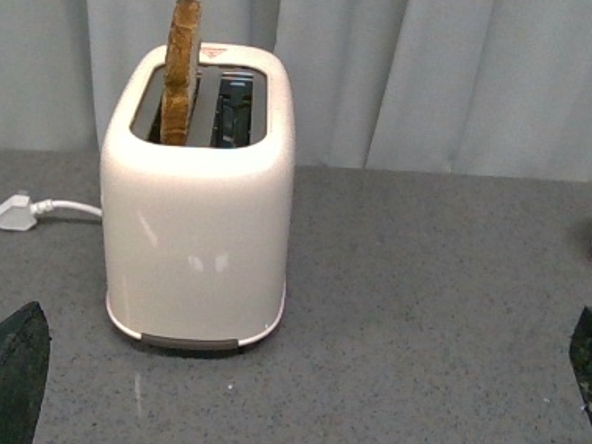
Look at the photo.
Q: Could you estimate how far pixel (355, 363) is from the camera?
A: 474 mm
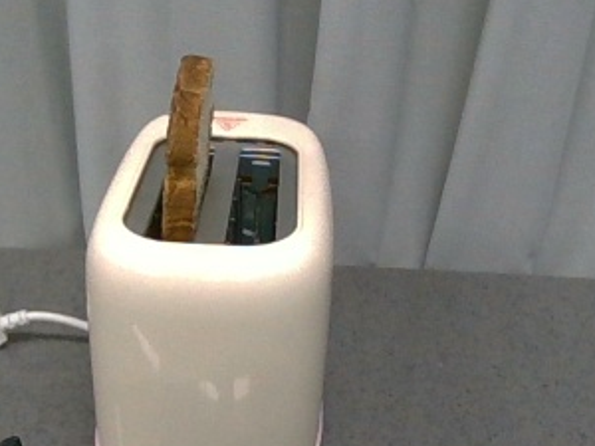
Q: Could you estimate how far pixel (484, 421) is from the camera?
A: 532 mm
